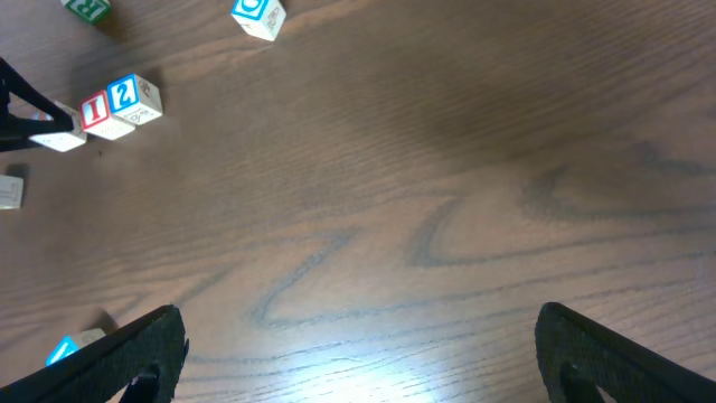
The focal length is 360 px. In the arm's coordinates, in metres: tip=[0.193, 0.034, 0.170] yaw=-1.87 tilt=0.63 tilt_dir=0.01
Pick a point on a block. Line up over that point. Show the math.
Block: pixel (135, 101)
Going straight down, the gripper lands at: (408, 287)
Gap right in the image ≈ -0.226 m
Gap up in the image ≈ 0.152 m
Image right, in the arm's axes = (cos(yaw), sin(yaw)) = (cos(-1.87), sin(-1.87)) = (-0.295, -0.956)
Image up, in the arm's axes = (-sin(yaw), cos(yaw)) = (0.956, -0.295)
Move = gap right · image right + gap up · image up = -0.226 · (-0.295, -0.956) + 0.152 · (0.956, -0.295) = (0.212, 0.171) m
Goal = tip + move = (0.193, 0.034) + (0.212, 0.171) = (0.405, 0.205) m
Distance to move = √(0.212² + 0.171²) = 0.272 m
Lined up before moving (within 0.02 m)? 0.272 ≥ 0.02, so no
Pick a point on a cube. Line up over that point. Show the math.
Cube: pixel (107, 127)
Going straight down, the gripper lands at: (408, 287)
Gap right in the image ≈ -0.264 m
Gap up in the image ≈ 0.136 m
Image right, in the arm's axes = (cos(yaw), sin(yaw)) = (cos(-1.87), sin(-1.87)) = (-0.295, -0.956)
Image up, in the arm's axes = (-sin(yaw), cos(yaw)) = (0.956, -0.295)
Move = gap right · image right + gap up · image up = -0.264 · (-0.295, -0.956) + 0.136 · (0.956, -0.295) = (0.208, 0.212) m
Goal = tip + move = (0.193, 0.034) + (0.208, 0.212) = (0.401, 0.246) m
Distance to move = √(0.208² + 0.212²) = 0.297 m
Lined up before moving (within 0.02 m)? 0.297 ≥ 0.02, so no
